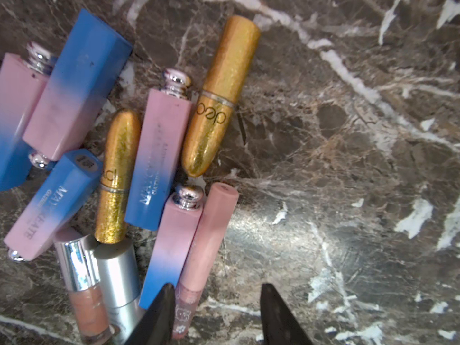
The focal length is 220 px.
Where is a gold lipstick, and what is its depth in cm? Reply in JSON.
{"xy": [232, 60], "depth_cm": 10.0}
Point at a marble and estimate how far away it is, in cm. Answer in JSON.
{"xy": [376, 155], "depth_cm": 12.2}
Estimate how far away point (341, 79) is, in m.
0.114
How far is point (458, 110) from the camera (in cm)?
11.4
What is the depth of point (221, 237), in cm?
12.6
